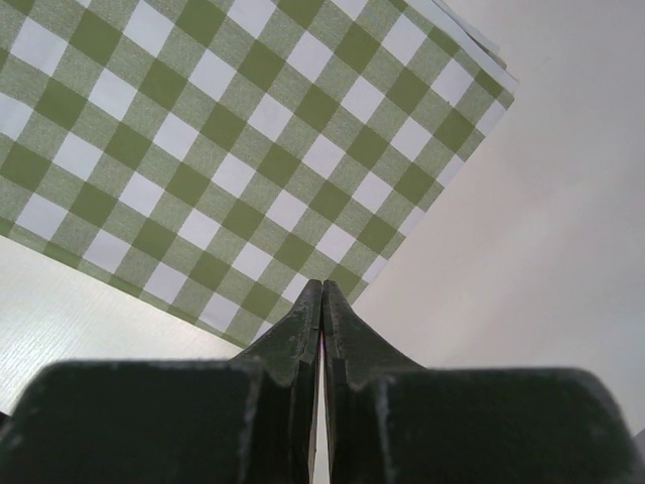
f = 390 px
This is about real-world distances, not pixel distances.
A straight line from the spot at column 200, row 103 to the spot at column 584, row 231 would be 34.1 cm long.
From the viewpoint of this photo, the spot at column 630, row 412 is 42.5 cm away.
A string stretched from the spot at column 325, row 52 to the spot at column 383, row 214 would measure 12.8 cm.
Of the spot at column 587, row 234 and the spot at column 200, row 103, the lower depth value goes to the spot at column 200, row 103.
